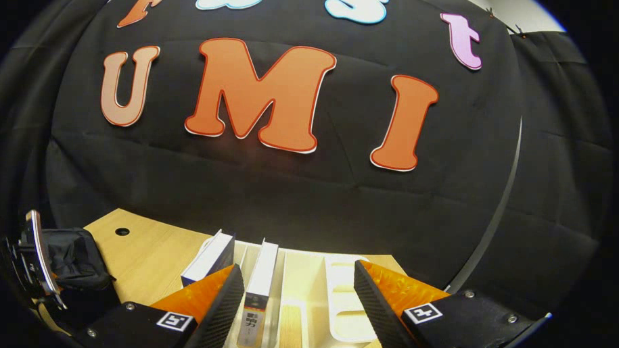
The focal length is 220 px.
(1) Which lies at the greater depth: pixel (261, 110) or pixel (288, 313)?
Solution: Pixel (261, 110)
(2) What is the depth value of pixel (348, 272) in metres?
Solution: 0.373 m
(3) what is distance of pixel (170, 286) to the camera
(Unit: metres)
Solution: 0.377 m
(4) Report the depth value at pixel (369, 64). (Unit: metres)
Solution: 0.472 m
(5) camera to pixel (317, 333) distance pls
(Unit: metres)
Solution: 0.277 m
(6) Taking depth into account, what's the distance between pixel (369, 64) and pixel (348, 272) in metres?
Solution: 0.537 m
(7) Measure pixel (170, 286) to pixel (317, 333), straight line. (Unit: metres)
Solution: 0.362 m
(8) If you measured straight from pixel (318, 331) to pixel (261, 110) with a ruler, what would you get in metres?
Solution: 0.544 m
